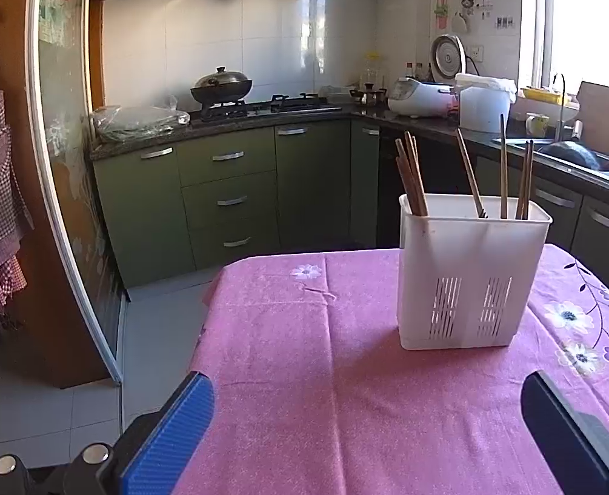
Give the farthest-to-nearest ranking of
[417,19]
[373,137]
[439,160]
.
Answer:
[417,19], [373,137], [439,160]

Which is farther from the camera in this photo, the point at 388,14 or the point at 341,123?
the point at 388,14

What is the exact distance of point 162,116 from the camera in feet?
5.31

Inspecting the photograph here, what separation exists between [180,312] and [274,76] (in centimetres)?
144.0

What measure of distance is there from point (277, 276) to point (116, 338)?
1.24 m

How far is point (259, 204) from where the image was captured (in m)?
1.84

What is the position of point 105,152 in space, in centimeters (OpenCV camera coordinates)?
(-89.8, -42.3, 145.5)

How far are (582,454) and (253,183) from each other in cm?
179.3

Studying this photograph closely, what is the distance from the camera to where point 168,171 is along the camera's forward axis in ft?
5.26

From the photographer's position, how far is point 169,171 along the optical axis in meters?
1.61

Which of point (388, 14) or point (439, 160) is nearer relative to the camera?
point (439, 160)

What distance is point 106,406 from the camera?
1181 millimetres

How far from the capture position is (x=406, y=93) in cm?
147.1

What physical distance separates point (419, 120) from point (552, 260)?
1.09m

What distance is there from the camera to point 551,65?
1.30 meters

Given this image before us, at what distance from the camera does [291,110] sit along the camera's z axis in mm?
1794

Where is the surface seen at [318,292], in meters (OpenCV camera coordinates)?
(0.018, 0.060, 0.496)

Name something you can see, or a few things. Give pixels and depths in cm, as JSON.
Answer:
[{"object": "white slotted utensil holder", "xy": [470, 276], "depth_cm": 32.4}, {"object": "black wok", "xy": [220, 86], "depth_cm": 166.6}, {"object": "white rice cooker", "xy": [422, 97], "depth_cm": 143.8}]
